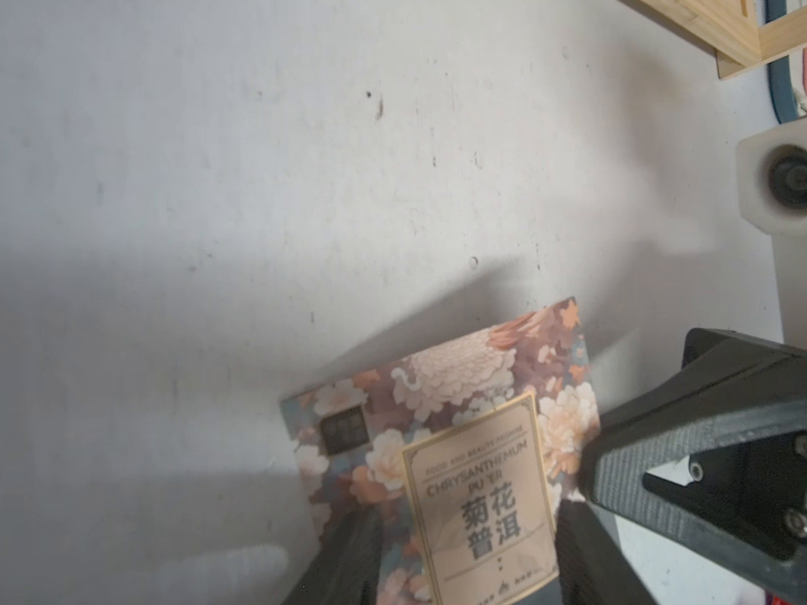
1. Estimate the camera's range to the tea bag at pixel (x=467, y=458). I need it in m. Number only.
0.11
